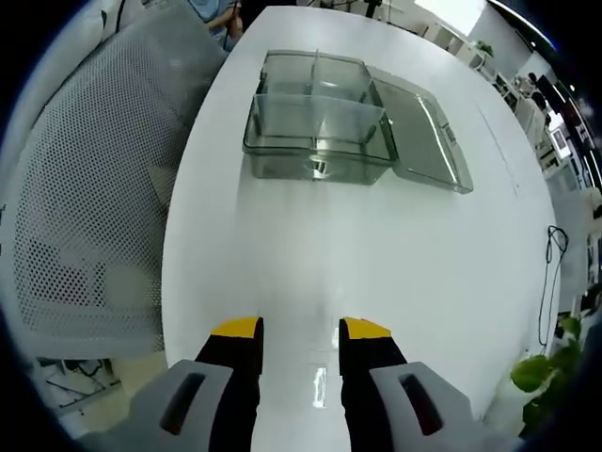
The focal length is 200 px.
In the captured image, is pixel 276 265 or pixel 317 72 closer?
pixel 276 265

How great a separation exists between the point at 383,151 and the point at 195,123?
0.654 feet

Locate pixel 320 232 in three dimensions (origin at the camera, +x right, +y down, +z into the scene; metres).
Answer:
(0.015, 0.001, 0.161)

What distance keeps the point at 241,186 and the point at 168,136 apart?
0.121 m

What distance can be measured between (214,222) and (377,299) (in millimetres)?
150

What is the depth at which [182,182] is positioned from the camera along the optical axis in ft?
0.526

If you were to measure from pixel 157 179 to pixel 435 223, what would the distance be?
0.289 metres

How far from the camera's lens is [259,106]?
0.139 m

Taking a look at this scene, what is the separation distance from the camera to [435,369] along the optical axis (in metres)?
0.136

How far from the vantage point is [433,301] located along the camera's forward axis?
0.154 m

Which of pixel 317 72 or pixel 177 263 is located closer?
pixel 177 263

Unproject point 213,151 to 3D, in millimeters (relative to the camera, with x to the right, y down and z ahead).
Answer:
(-87, -78, 171)

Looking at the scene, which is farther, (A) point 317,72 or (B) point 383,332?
(A) point 317,72

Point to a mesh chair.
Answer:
(95, 188)

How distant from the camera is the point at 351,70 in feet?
0.586

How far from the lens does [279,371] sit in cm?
13.0

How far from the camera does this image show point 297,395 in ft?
0.409

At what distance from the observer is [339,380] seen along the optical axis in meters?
0.131
